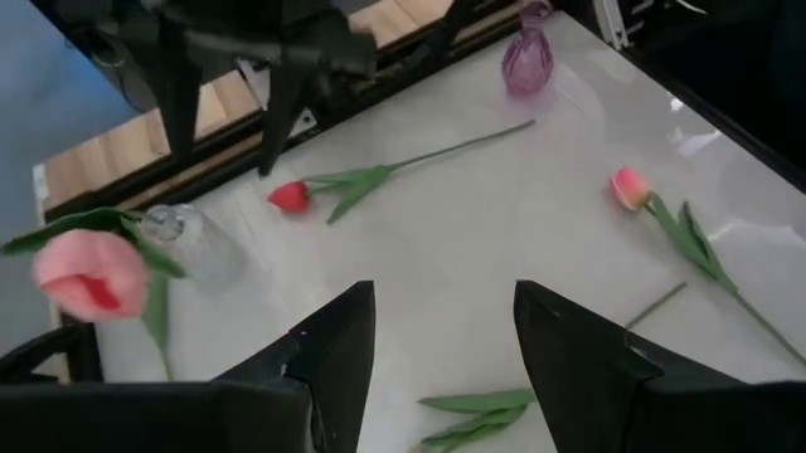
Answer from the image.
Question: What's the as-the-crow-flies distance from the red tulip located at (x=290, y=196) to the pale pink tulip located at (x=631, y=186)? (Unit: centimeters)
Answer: Roughly 36.6 centimetres in a straight line.

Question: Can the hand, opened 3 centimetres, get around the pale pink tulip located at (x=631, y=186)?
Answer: nope

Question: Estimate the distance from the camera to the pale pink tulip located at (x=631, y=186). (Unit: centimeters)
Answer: 41.5 centimetres or so.

